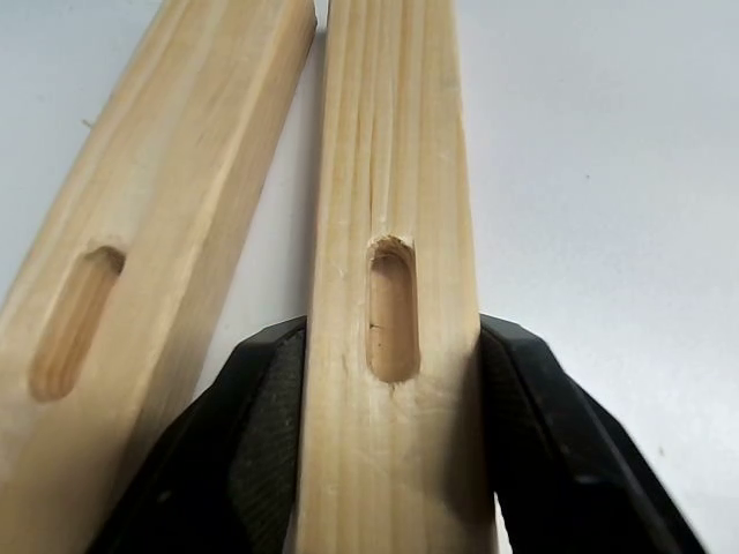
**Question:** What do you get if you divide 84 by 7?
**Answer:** Dividing 84 by 7 gives 12.

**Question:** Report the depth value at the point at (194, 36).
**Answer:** Looks like 12.3 cm.

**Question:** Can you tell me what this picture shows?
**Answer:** Two pale wooden pieces with rounded slots cut into them lie on a white surface, and a black gripper holds the one in the middle.

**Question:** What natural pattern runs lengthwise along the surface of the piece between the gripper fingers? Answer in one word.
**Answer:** Grain

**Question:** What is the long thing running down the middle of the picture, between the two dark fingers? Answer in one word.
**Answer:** Board

